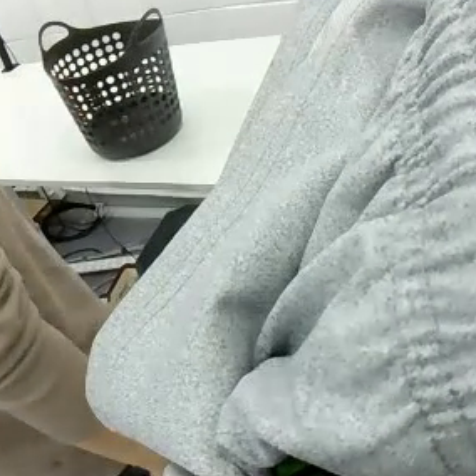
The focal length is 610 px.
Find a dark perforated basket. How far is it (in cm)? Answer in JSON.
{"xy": [111, 71], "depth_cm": 96.1}
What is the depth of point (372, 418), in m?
0.094
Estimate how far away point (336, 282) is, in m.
0.114
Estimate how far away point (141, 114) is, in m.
1.024
